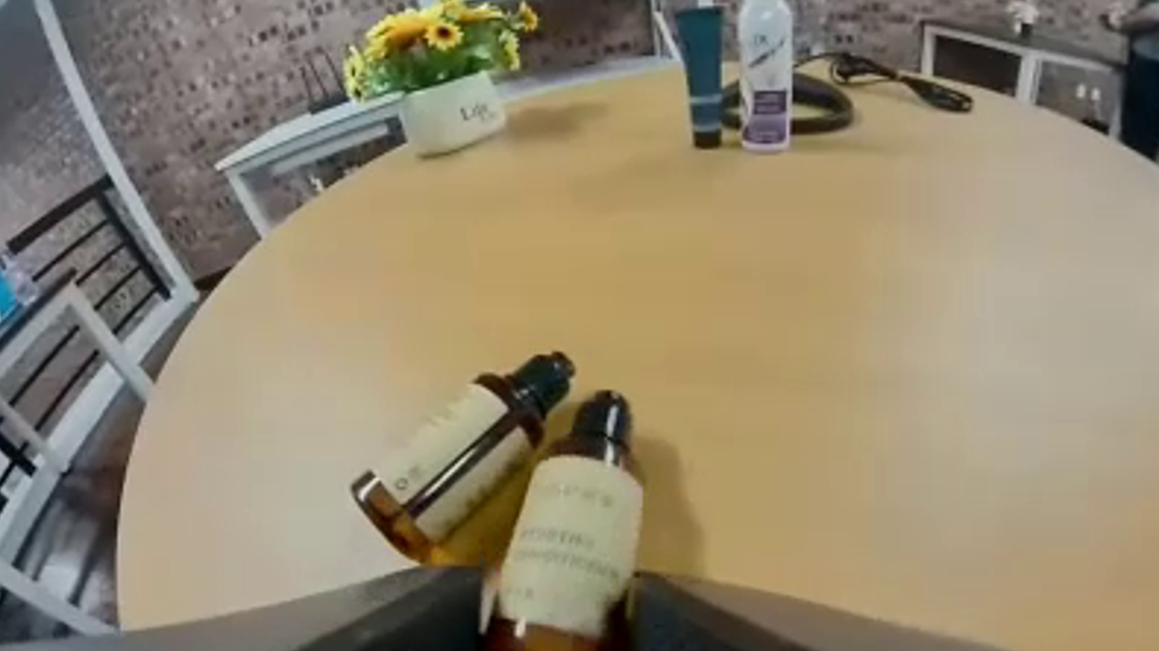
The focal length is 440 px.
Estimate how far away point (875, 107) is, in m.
0.39
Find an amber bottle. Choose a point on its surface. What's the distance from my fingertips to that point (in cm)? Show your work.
Where the fingertips would meet: pixel (535, 558), depth ≈ 10.7 cm
Amber bottle: pixel (567, 549), depth ≈ 10.0 cm
Ahead = object depth − fingertip depth = 10.0 − 10.7 = -0.7 cm
Right of the fingertips ≈ 0.8 cm
Down from the fingertips ≈ -0.5 cm
Straight-line distance = √(ahead² + right² + down²) = √((-0.7)² + 0.8² + (-0.5)²) = 1.2 cm
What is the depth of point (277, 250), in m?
0.38
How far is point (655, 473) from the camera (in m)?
0.14
